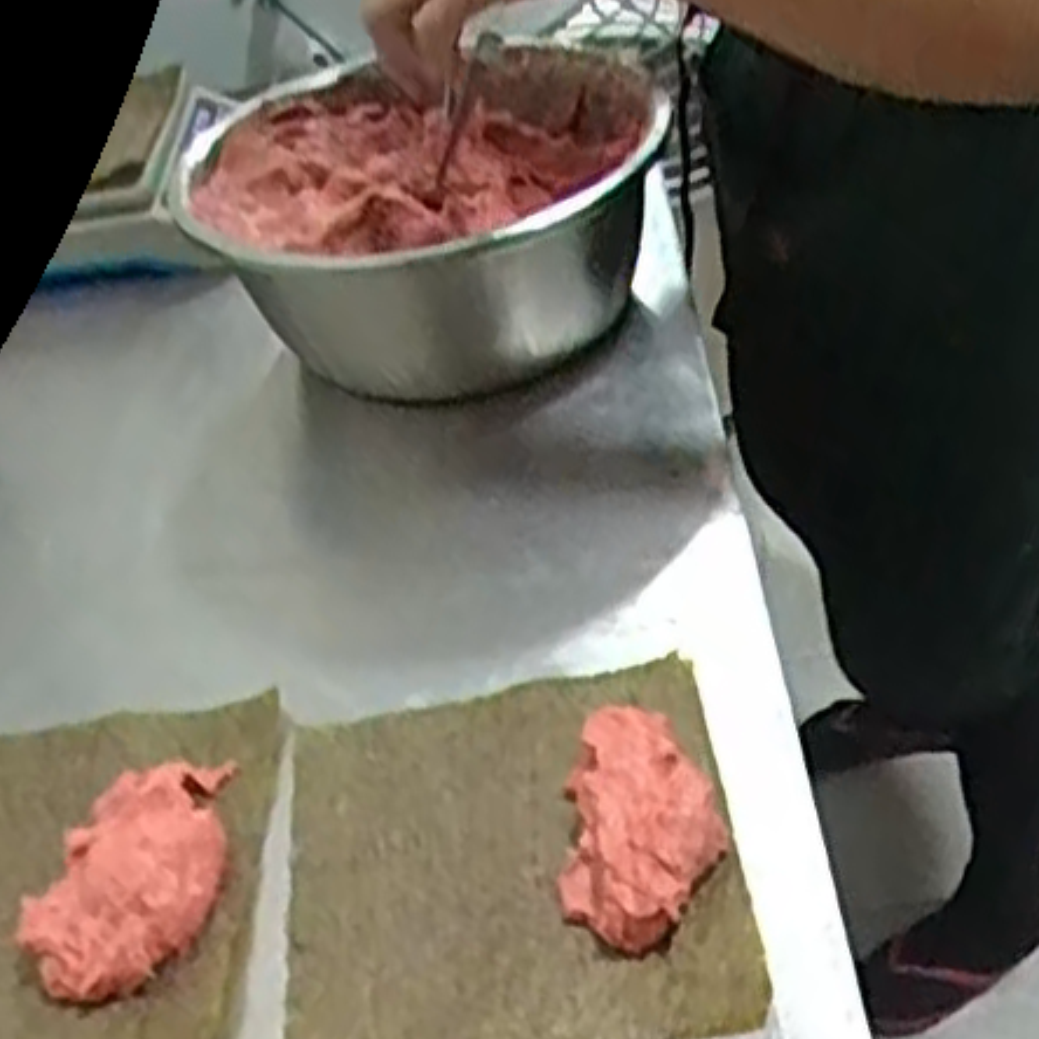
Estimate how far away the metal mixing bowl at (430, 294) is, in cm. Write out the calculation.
Edges: (170, 213), (643, 213)
Actual size ≈ 29.5 cm
Size in the image = 643 − 170 = 473 px
Focal length ≈ 1460 px
Distance = focal length × actual size ÷ size in the image = 1460 × 29.5 ÷ 473 = 91.1 cm
